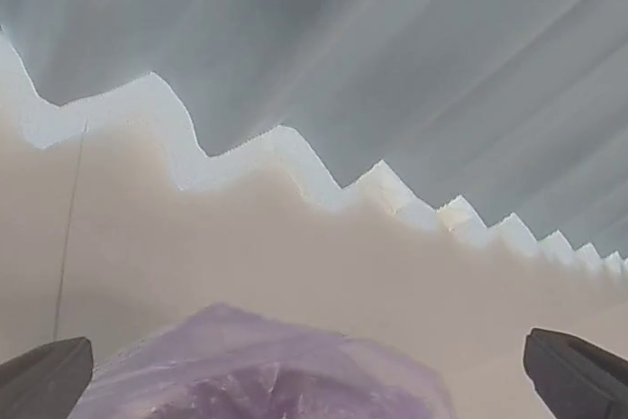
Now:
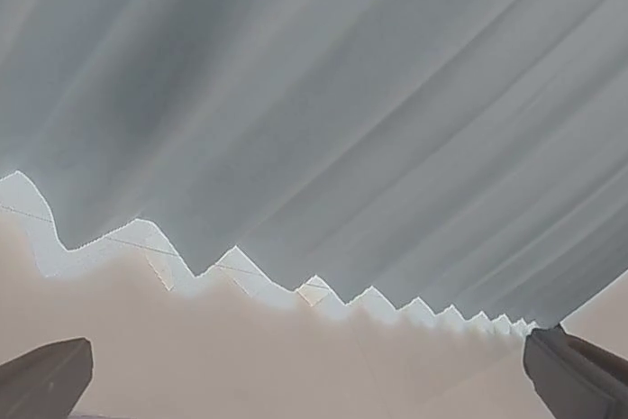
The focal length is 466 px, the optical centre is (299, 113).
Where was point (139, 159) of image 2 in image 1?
[295, 51]
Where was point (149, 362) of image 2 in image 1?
[291, 283]
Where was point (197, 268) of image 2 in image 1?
[342, 180]
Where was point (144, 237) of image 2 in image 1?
[286, 147]
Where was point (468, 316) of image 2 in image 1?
[604, 255]
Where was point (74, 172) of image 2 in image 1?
[219, 69]
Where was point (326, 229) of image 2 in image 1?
[482, 144]
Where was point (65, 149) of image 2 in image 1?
[208, 43]
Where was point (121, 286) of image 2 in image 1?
[261, 200]
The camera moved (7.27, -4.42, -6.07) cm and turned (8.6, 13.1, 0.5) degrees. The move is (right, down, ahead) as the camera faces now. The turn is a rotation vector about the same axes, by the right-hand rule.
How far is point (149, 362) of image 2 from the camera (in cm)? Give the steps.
In image 1: (291, 283)
Lens distortion: too large to triangulate
Depth by eye ≈ 57.0 cm
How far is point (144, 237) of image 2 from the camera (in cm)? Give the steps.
In image 1: (286, 147)
Lens distortion: too large to triangulate
Depth by eye ≈ 71.4 cm
